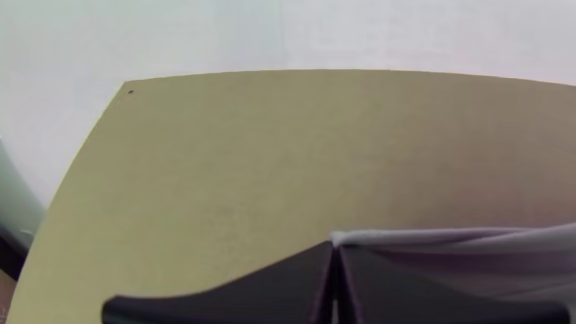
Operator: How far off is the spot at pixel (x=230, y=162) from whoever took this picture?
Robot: 11.1 in
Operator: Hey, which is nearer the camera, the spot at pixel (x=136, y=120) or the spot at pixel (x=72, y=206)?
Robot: the spot at pixel (x=72, y=206)
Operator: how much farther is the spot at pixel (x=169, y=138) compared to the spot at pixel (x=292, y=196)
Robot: 2.4 in
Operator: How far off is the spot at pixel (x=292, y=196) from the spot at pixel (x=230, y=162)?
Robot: 2.5 in
